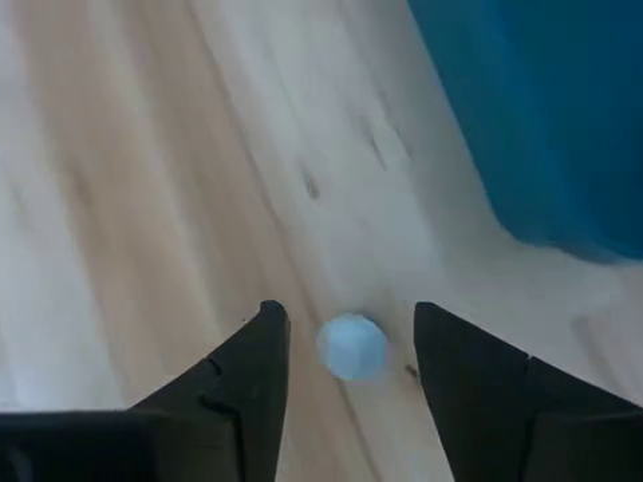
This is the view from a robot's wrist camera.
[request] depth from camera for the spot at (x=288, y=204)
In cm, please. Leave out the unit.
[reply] 16.0
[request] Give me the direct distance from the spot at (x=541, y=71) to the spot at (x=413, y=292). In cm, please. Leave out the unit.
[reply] 8.9
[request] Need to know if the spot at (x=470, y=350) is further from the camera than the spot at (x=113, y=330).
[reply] no
